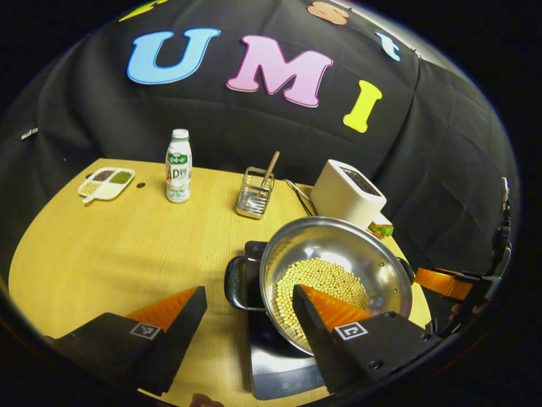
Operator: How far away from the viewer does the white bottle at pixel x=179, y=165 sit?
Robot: About 35.9 cm from the camera.
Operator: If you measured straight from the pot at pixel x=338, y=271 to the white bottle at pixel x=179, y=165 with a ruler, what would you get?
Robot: ~41.7 cm
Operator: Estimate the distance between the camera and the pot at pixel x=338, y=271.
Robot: 30.6 cm, roughly.
